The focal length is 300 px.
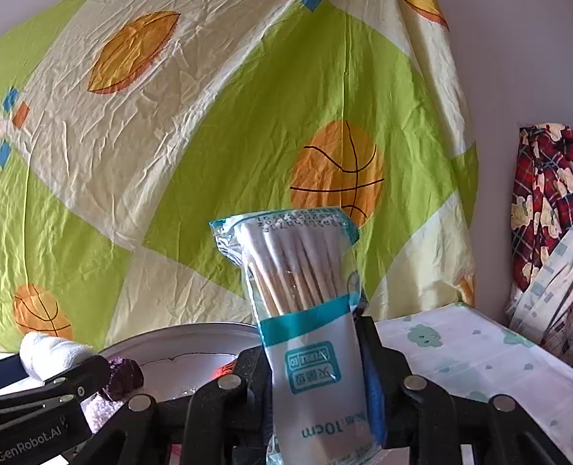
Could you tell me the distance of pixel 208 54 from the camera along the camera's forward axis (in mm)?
363

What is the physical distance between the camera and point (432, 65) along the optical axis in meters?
0.376

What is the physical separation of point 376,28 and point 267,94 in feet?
0.673

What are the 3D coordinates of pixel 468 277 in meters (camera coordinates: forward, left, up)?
(0.402, -0.281, -0.068)

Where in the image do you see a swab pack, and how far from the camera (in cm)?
(310, 351), 8.7 cm

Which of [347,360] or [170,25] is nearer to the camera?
[347,360]

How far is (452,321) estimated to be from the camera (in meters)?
0.386

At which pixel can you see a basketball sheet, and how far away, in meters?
(217, 131), 0.384 meters

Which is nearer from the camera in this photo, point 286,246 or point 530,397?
point 286,246

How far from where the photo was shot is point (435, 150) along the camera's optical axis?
1.247 ft

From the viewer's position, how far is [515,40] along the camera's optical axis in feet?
1.298

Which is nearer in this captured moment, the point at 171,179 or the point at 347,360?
the point at 347,360

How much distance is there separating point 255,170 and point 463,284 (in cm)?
35.7

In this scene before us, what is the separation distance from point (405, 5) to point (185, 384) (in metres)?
0.662

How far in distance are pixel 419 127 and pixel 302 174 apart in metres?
0.184

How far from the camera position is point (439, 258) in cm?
40.0

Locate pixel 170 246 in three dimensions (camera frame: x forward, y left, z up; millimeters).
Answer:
(413, 169, -19)

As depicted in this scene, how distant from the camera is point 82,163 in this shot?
35.9 cm

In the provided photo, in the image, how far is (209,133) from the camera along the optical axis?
0.380 m
